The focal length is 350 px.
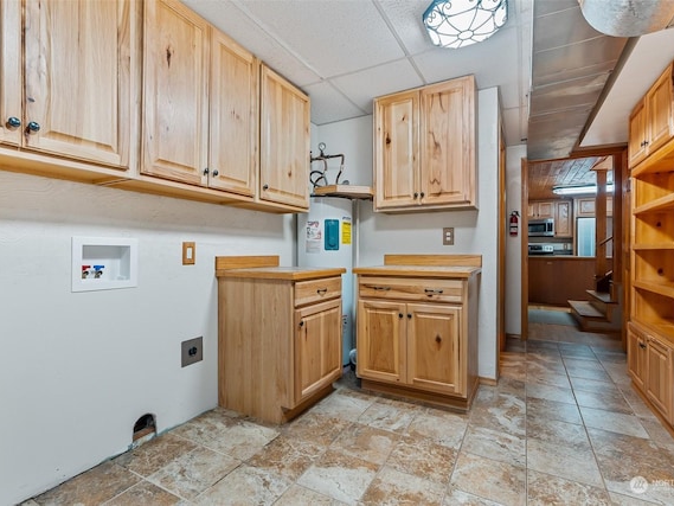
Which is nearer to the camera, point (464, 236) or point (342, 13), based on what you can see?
point (342, 13)

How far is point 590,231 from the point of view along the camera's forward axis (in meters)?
8.13

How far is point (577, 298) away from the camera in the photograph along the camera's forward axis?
20.9 feet

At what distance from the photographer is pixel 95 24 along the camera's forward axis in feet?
4.35

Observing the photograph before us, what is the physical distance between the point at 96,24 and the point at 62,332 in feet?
4.03

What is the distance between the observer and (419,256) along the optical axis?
2.79 meters

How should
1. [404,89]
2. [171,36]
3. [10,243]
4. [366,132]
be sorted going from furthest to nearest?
[366,132]
[404,89]
[171,36]
[10,243]

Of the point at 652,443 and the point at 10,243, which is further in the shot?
the point at 652,443

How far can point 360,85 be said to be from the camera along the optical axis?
2513 mm

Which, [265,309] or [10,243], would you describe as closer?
[10,243]

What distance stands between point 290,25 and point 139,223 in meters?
1.30

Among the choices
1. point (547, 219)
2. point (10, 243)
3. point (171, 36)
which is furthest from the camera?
point (547, 219)

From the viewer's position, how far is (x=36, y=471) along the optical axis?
1.37 meters

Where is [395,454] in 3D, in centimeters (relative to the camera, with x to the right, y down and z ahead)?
(28, 96, 165)

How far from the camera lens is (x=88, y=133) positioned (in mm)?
1310

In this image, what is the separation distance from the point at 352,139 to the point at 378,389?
2087 millimetres

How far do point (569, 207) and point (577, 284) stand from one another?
260 centimetres

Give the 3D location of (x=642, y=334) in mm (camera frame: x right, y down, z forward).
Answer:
(1999, 535, 2250)

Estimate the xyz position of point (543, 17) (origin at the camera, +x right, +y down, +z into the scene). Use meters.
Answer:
(0.95, -1.09, 1.59)

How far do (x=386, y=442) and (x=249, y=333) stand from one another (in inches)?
37.7

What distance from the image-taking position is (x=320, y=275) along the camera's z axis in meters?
2.15

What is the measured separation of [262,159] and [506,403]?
7.17ft

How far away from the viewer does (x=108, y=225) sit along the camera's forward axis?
1.61 metres
